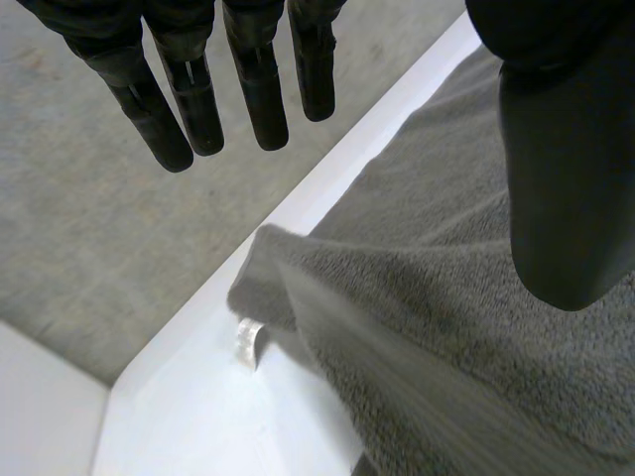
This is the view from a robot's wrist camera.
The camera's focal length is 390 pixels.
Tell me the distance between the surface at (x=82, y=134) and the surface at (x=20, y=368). Around 34.8 cm
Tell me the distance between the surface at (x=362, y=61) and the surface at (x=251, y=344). Around 59.2 cm
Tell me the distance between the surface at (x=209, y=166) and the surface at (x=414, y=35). Around 49.1 cm
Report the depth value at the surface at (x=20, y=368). Around 53.0 cm
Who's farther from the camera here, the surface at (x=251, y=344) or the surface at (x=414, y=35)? The surface at (x=414, y=35)
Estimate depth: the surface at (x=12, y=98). Around 55.4 cm
